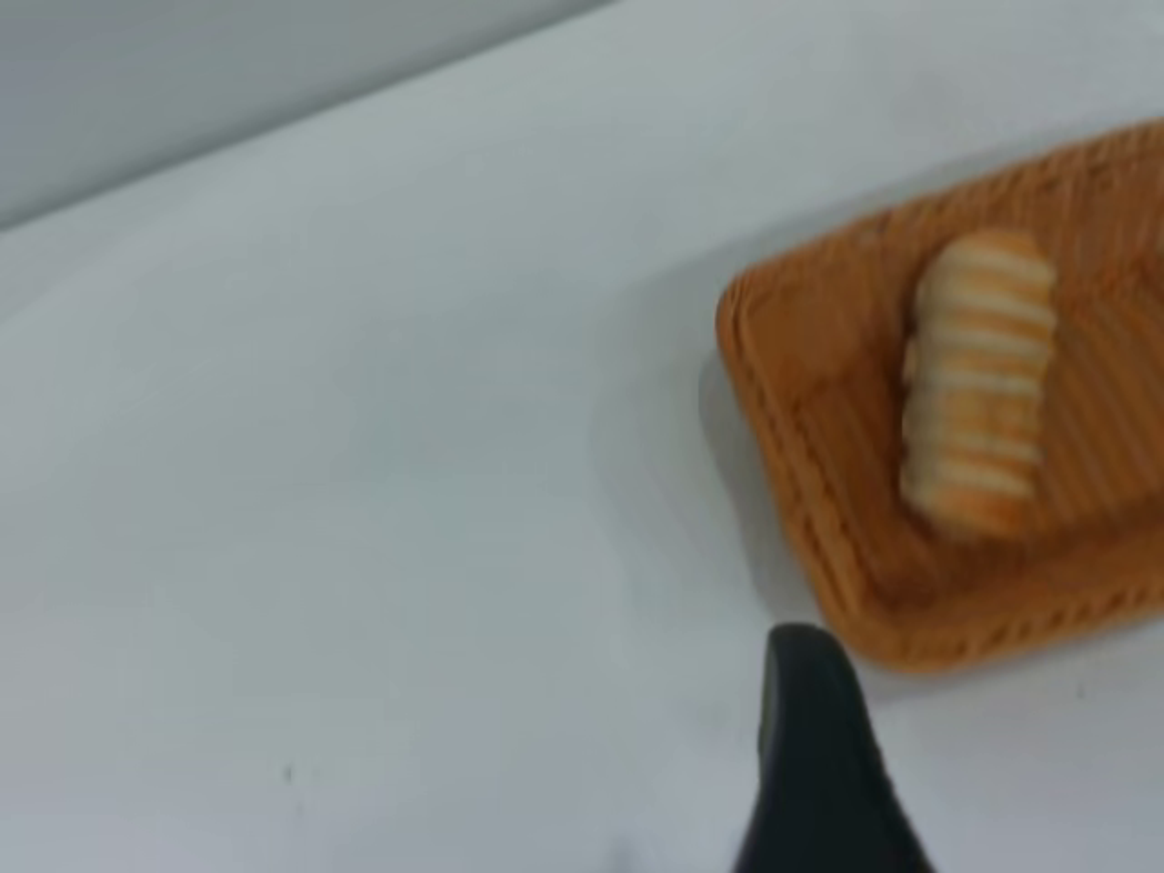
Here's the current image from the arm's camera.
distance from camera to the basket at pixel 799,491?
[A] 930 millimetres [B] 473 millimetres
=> B
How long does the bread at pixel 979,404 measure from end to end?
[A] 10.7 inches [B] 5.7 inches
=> B
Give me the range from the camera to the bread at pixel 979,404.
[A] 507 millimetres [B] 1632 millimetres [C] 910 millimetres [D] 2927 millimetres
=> A
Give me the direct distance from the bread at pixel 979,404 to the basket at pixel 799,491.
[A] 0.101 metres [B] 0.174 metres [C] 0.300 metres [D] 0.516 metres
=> A
